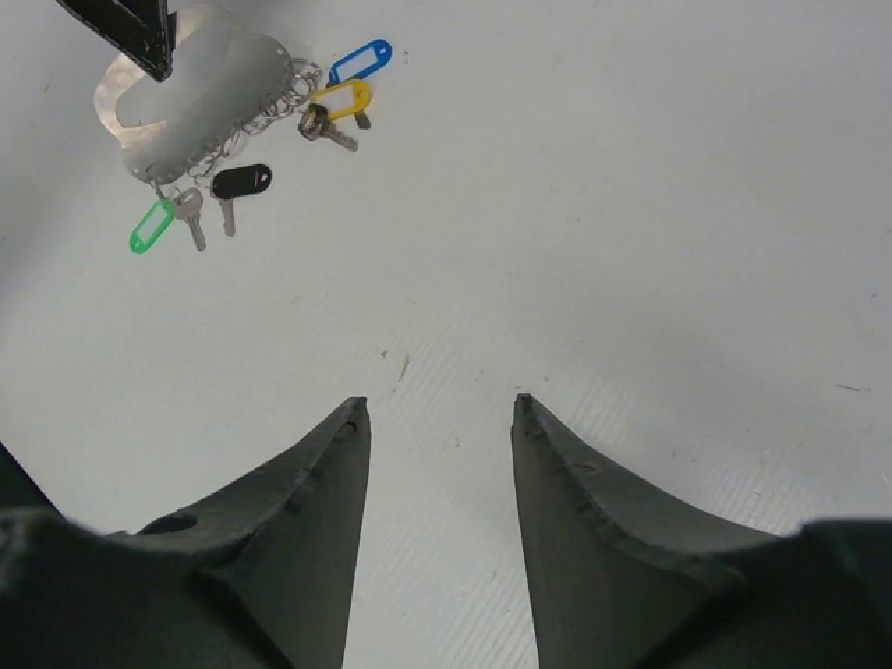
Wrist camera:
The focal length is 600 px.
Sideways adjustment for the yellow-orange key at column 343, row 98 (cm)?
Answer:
Probably 7cm to the left.
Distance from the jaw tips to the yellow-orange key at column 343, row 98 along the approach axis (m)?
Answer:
0.32m more.
